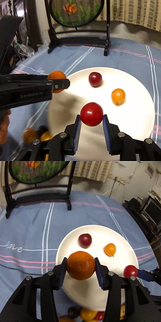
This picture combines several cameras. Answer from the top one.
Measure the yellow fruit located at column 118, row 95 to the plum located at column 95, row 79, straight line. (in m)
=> About 0.078 m
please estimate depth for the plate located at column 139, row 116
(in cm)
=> About 19.9 cm
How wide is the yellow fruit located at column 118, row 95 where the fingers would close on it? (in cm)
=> About 3.5 cm
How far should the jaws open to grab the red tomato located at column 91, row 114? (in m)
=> About 0.029 m
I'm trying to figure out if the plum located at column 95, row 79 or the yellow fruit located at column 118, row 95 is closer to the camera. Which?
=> The yellow fruit
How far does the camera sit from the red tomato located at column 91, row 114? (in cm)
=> About 10.8 cm
